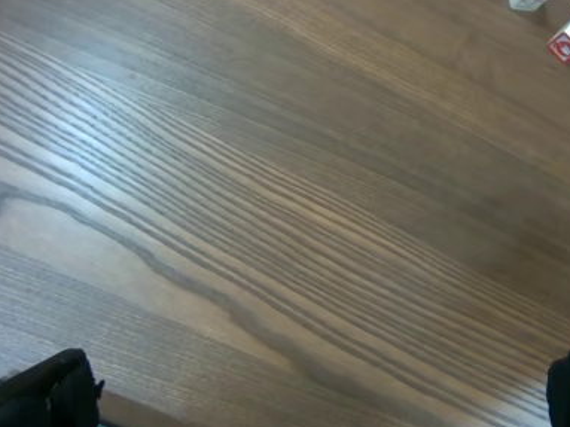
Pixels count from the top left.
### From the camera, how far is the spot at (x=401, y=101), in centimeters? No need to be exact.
approx. 45 cm

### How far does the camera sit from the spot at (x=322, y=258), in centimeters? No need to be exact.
approx. 41 cm

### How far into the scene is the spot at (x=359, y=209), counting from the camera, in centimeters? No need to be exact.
approx. 42 cm

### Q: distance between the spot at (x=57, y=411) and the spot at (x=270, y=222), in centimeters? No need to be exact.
approx. 33 cm

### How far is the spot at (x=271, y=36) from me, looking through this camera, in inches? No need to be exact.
approx. 17 in

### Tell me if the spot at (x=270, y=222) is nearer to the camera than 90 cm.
yes

